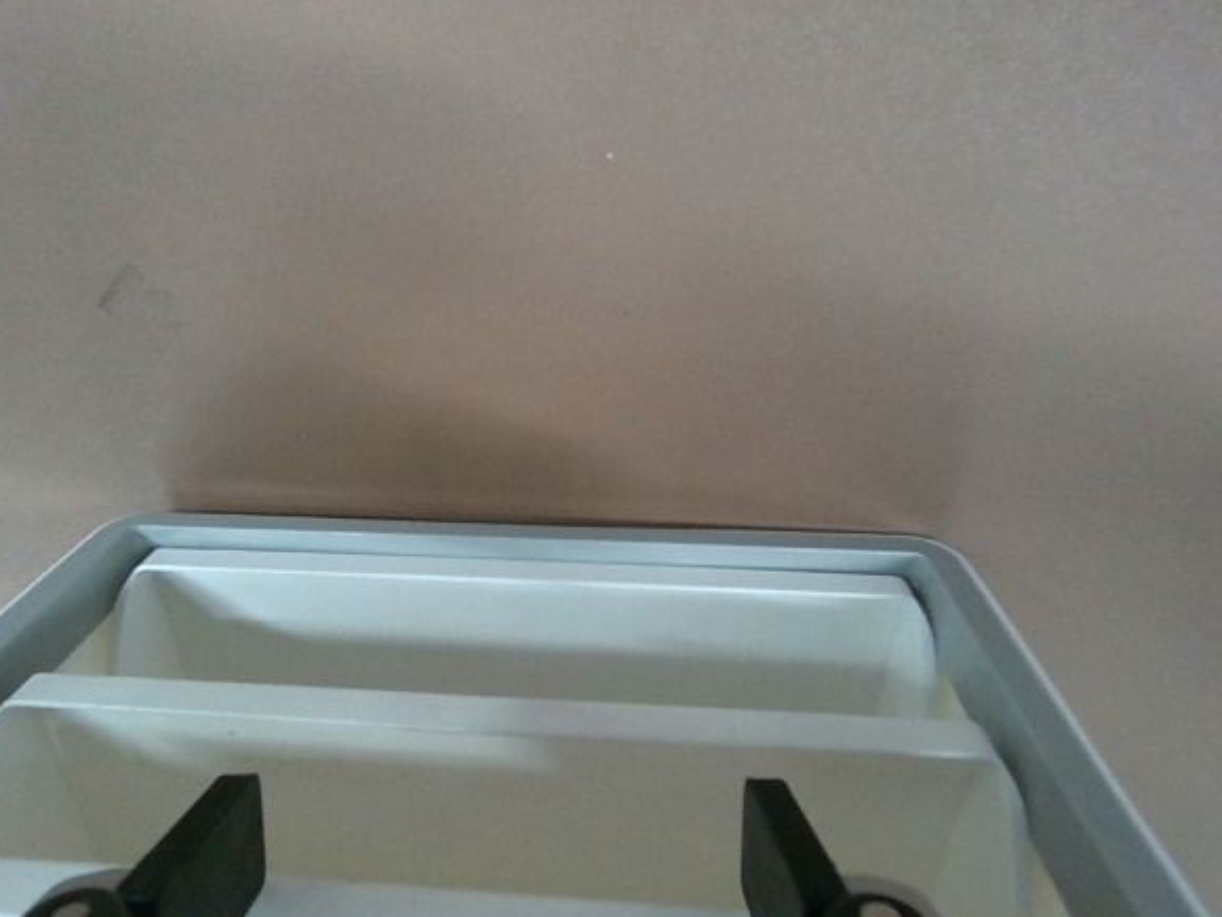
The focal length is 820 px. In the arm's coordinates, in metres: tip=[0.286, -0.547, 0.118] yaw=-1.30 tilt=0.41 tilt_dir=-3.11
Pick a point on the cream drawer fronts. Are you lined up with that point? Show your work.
Cream drawer fronts: at (504, 738)
Spot straight below the gripper: (503, 823)
Error right in the image ≈ -0.006 m
Error up in the image ≈ -0.010 m, after correcting for the viewing angle (in raw pixels, the point is above the landing spot)
Image right, in the arm's axes = (cos(yaw), sin(yaw)) = (cos(-1.30), sin(-1.30)) = (0.267, -0.964)
Image up, in the arm's axes = (-sin(yaw), cos(yaw)) = (0.964, 0.267)
Move = error right * image right + error up * image up = -0.006 * (0.267, -0.964) + (-0.010) * (0.964, 0.267) = (-0.011, 0.003) m
Target = tip + move = (0.286, -0.547) + (-0.011, 0.003) = (0.275, -0.544) m
Distance to move = sqrt((-0.011)^2 + 0.003^2) = 0.011 m
Lined up (within 0.02 m)? 0.011 < 0.02, so yes
